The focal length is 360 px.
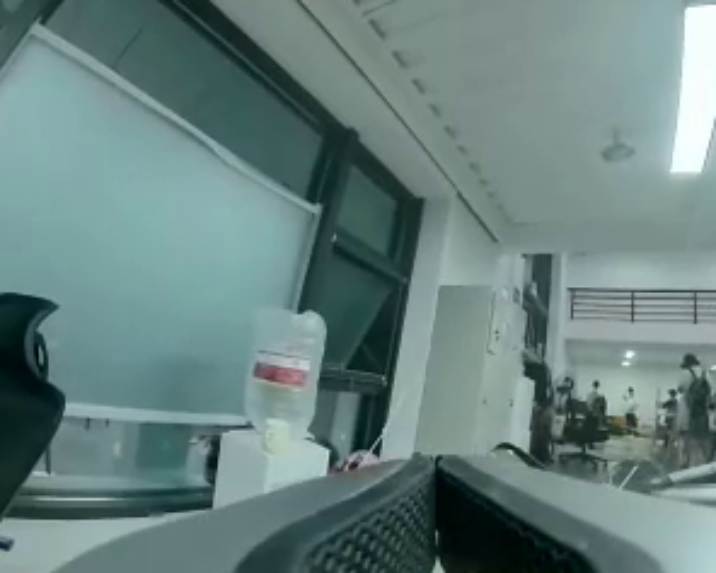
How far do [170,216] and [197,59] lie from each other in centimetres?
79.8

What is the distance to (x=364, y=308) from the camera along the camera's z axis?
2652 mm

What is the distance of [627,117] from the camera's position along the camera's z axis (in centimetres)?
176.4

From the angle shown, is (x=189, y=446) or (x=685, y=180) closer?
(x=189, y=446)

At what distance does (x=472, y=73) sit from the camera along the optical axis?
1.887 meters

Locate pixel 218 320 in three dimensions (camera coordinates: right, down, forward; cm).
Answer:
(-65.3, 15.7, 170.0)

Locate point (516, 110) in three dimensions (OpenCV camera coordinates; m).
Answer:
(0.988, -1.152, 2.066)

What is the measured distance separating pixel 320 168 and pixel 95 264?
1398 mm

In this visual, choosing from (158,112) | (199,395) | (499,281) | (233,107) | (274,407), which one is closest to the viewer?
(274,407)

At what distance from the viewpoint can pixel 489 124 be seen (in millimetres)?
2265

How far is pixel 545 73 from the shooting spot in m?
1.714

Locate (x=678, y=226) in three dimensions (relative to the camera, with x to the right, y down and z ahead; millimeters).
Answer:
(2903, -566, 2551)

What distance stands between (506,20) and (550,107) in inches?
27.34

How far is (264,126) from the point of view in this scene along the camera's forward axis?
193.5 centimetres

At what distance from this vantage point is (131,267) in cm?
138.3

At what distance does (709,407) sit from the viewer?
10.504 ft

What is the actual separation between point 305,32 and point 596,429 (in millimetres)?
5410

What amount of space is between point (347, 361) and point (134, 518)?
66.08 inches

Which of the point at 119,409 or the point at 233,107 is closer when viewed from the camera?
the point at 119,409

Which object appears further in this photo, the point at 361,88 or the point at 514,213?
the point at 514,213

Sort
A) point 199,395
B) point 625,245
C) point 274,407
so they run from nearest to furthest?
point 274,407 < point 199,395 < point 625,245

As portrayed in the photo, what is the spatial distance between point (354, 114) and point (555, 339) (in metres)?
4.389

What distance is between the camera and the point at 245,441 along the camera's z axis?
3.971 feet
